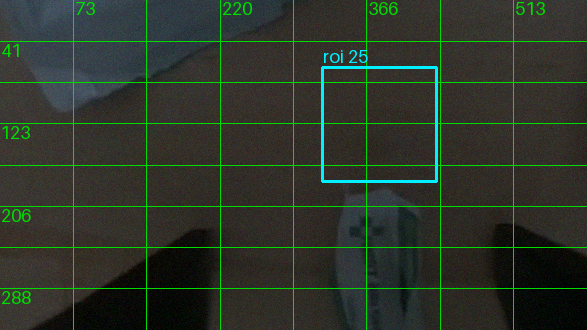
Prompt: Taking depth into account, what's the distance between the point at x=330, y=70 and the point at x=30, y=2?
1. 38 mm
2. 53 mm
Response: 2

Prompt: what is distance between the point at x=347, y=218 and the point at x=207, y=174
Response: 28 mm

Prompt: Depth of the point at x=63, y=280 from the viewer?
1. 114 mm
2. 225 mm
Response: 1

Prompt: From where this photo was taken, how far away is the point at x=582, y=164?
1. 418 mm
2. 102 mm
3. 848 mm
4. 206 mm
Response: 2

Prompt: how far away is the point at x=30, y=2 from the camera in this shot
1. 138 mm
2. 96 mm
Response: 2

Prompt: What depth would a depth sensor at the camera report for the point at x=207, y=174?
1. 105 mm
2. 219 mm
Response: 1

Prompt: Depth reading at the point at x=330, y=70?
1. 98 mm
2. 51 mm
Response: 1

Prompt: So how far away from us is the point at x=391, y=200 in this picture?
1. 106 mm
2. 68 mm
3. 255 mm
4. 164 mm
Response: 1

